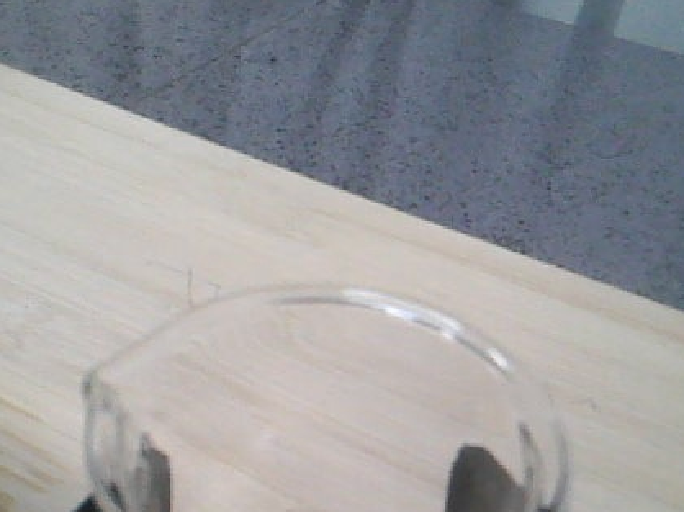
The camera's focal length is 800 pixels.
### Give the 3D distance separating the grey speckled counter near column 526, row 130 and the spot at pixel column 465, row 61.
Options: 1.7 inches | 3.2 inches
3.2 inches

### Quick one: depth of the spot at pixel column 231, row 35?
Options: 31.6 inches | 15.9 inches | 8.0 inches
15.9 inches

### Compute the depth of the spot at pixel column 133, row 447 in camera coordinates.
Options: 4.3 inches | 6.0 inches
4.3 inches

